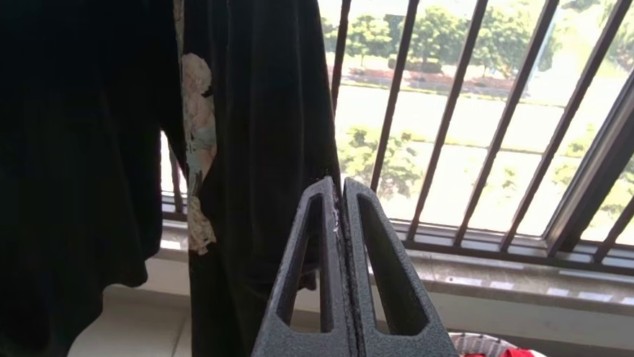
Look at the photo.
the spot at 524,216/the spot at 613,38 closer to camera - The spot at 613,38
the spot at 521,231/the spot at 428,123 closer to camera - The spot at 428,123
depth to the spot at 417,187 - 3.9 feet
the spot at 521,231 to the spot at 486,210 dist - 0.5 feet
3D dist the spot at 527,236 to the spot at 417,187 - 1.2 feet
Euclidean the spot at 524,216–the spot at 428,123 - 1.3 feet
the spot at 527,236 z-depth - 4.2 feet
